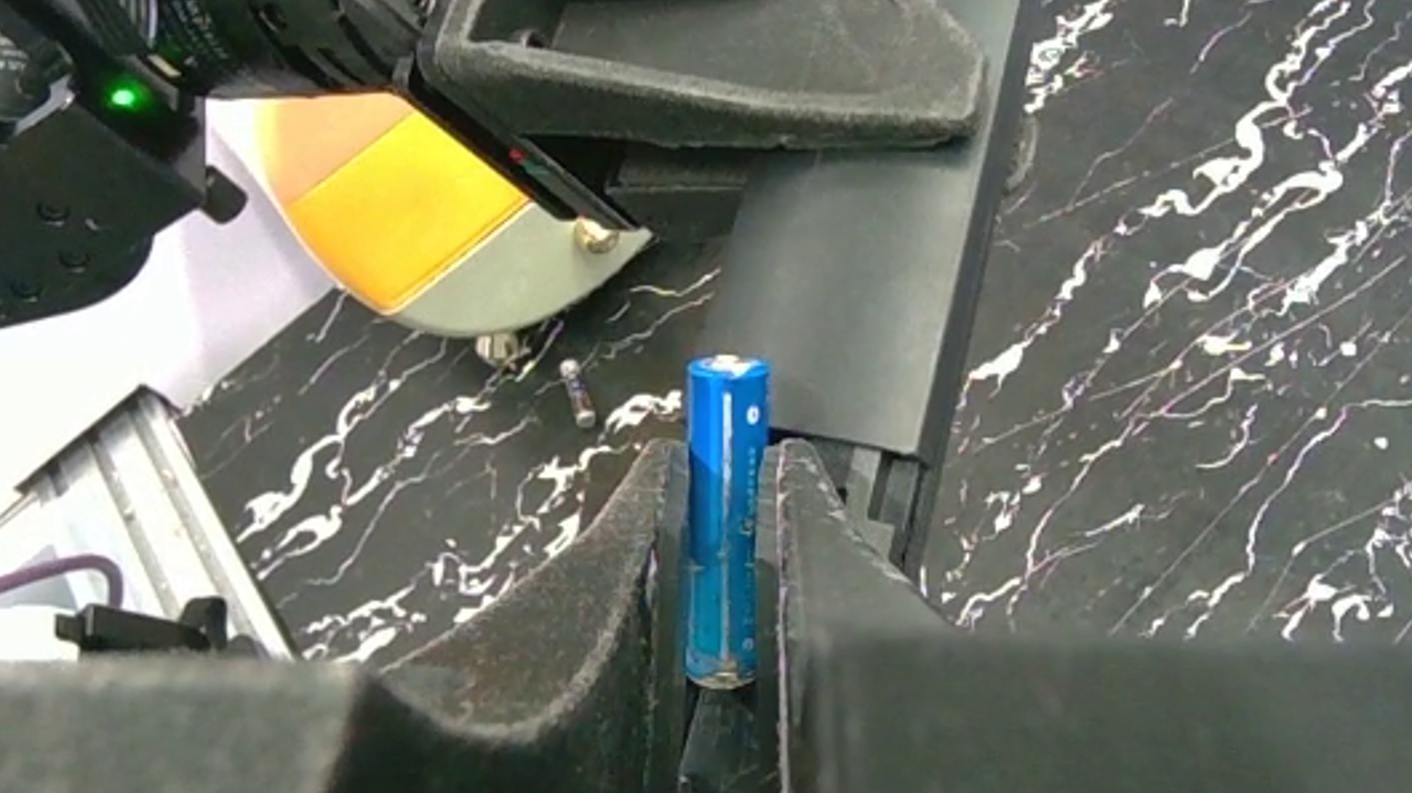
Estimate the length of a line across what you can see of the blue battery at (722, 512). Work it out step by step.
Real span ≈ 3.9 cm
Opposite edges: (715, 687), (730, 356)
Span in the image = √((730 − 715)² + (687 − 356)²) = 331 px
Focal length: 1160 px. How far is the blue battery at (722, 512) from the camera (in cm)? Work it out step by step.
Distance from the camera = focal length × real span ÷ span in the image = 1160 × 3.9 ÷ 331 = 13.7 cm
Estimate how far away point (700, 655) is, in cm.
13.6
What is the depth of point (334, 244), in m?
0.53
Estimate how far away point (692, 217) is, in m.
0.21
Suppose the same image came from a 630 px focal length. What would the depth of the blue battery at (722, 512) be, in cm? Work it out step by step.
Distance from the camera = focal length × real span ÷ span in the image = 630 × 3.9 ÷ 331 = 7.4 cm
